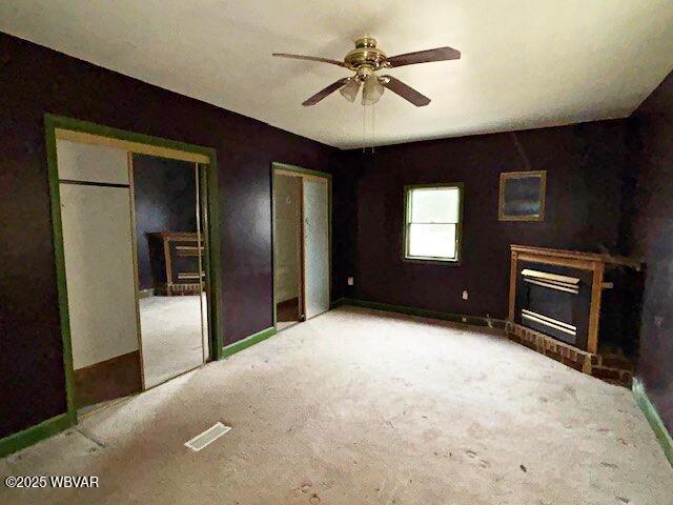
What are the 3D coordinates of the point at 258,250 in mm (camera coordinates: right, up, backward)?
(-938, 19, -4098)

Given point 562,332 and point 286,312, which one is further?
point 286,312

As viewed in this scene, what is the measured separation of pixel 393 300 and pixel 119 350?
376 centimetres

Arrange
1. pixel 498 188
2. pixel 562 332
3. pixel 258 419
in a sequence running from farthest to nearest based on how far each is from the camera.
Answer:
pixel 498 188 > pixel 562 332 > pixel 258 419

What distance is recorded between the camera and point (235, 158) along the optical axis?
3715 millimetres

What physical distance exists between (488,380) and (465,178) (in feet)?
9.08

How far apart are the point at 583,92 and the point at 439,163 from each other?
6.81 ft

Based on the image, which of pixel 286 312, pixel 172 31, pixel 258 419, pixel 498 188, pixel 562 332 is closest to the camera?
pixel 172 31

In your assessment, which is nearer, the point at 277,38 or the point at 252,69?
the point at 277,38

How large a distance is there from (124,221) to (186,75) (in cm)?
135

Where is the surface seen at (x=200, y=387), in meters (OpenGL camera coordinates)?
(-1.21, -1.20, -3.03)

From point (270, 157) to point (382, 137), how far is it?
1.63m

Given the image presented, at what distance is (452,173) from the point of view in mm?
4871

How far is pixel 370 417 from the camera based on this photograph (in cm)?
259

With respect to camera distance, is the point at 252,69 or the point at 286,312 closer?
the point at 252,69

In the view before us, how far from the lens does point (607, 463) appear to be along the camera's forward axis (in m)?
2.10

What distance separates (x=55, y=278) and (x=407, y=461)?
2.64 meters

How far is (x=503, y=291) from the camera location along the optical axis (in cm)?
462

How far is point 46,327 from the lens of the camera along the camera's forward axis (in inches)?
91.7

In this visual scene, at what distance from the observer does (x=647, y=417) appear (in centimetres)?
259

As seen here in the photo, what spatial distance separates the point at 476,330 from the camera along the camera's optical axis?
4.61 meters

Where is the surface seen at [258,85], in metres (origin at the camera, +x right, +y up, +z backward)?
(-0.66, 1.41, -2.90)

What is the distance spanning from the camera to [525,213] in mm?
4398
